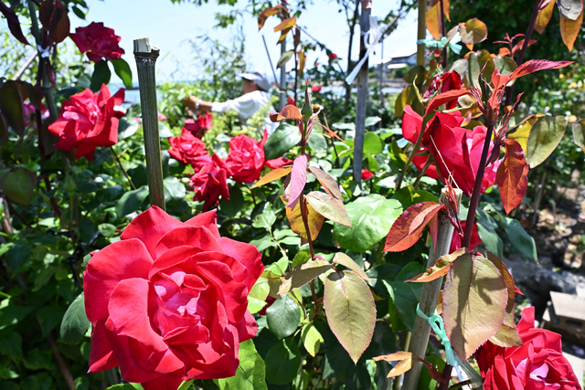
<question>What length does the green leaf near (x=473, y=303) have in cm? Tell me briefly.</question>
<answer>Taking its longest dimension, the green leaf near (x=473, y=303) measures about 6.5 centimetres.</answer>
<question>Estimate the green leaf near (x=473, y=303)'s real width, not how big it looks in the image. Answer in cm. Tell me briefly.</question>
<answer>A grasp on the green leaf near (x=473, y=303) requires a jaw opening of about 3.9 centimetres.</answer>
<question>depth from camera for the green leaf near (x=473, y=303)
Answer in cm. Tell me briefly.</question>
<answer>The camera sees the green leaf near (x=473, y=303) at a depth of 28.6 centimetres.</answer>
